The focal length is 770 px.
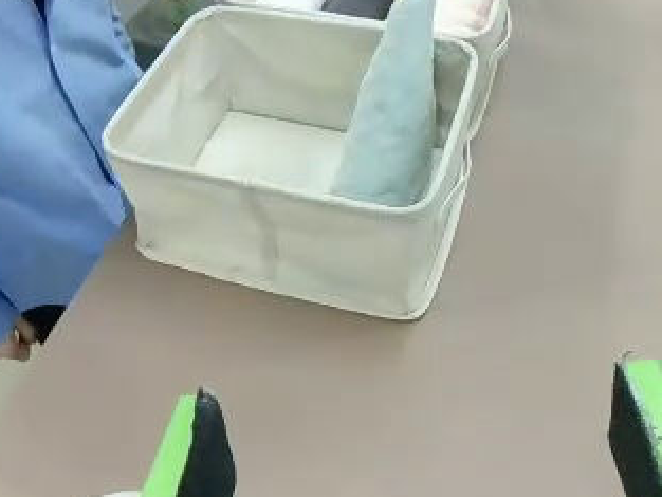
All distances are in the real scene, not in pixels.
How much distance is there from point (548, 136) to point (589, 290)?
0.20 metres

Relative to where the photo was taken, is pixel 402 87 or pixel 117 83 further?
pixel 117 83

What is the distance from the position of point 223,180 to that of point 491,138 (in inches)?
13.03

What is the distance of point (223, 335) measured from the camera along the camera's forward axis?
25.51 inches

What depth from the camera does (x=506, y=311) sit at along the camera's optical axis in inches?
25.58

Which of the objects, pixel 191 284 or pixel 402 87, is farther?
pixel 191 284

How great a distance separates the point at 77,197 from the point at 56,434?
232 millimetres

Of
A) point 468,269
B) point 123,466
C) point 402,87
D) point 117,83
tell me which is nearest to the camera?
point 123,466

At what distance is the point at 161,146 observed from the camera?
0.71 metres

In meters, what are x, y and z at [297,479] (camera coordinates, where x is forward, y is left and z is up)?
(0.565, 0.026, -0.175)

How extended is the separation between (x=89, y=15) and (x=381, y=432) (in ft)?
1.51

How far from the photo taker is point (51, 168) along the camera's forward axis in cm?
66.1

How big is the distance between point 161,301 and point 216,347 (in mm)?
73

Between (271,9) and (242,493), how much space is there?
1.444 feet

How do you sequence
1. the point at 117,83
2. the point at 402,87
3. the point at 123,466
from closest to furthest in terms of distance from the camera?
the point at 123,466 < the point at 402,87 < the point at 117,83

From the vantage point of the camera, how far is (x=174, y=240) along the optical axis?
667 millimetres

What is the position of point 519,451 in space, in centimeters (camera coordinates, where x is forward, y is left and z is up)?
(56.9, -14.5, -15.9)

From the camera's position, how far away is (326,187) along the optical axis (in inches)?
29.34

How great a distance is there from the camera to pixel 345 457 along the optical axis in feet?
1.89

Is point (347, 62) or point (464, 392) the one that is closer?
point (464, 392)

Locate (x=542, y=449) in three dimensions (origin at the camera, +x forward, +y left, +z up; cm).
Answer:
(56.9, -16.3, -15.8)

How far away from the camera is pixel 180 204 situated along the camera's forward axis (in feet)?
2.04

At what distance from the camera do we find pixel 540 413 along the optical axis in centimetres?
58.8
